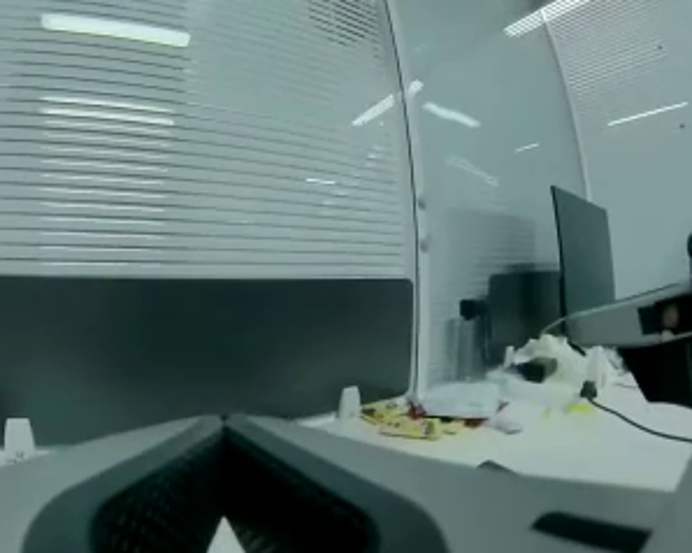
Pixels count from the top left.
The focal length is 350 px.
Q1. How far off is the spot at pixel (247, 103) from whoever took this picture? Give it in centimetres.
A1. 55.3cm.

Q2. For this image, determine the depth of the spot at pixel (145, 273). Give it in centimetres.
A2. 44.2cm.

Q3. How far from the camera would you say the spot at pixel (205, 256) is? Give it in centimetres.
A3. 50.3cm.

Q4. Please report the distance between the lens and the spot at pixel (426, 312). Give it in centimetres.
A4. 80.1cm.

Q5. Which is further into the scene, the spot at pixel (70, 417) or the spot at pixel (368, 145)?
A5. The spot at pixel (368, 145).

